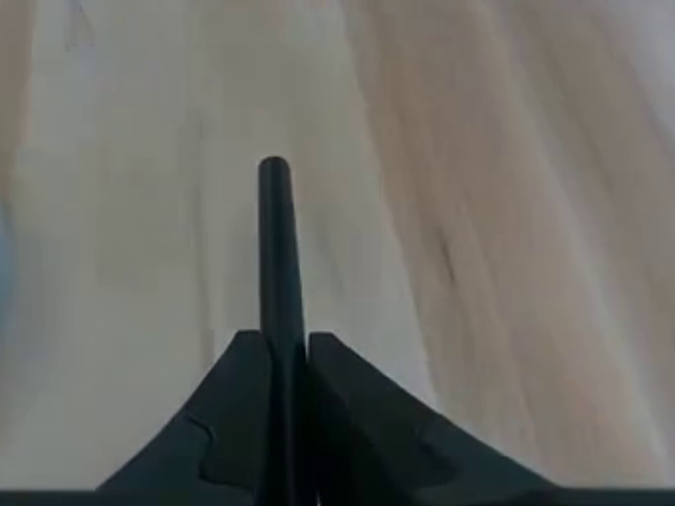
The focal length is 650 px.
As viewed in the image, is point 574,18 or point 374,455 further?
point 574,18

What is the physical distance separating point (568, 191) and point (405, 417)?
0.105 meters

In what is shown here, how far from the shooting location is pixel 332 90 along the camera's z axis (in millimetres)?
167

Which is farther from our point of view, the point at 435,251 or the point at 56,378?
the point at 435,251

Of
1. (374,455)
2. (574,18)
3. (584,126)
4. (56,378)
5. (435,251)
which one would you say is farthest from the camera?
(574,18)

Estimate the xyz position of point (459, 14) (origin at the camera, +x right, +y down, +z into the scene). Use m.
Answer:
(0.034, -0.068, 0.190)

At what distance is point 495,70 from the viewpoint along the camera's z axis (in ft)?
0.595

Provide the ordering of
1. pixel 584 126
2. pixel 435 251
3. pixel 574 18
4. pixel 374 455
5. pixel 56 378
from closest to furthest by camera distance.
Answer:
1. pixel 374 455
2. pixel 56 378
3. pixel 435 251
4. pixel 584 126
5. pixel 574 18

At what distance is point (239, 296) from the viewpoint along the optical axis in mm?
133

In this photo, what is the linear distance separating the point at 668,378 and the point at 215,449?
0.369 feet

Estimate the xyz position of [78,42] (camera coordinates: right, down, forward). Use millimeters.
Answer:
(-68, -55, 159)

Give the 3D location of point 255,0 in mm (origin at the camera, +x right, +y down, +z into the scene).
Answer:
(-23, -71, 178)

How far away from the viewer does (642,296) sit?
15.4 cm

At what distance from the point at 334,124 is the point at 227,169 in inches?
1.20

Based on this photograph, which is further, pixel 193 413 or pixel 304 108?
pixel 304 108

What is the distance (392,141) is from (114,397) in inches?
3.52

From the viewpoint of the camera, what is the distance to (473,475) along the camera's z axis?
6.4 cm

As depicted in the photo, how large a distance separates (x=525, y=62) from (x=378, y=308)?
8.9 centimetres

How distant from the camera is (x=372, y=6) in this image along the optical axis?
0.186 meters

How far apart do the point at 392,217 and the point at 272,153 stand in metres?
0.032

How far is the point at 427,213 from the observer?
6.04 inches

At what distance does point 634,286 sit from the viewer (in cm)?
15.4

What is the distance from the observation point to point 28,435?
11.1cm
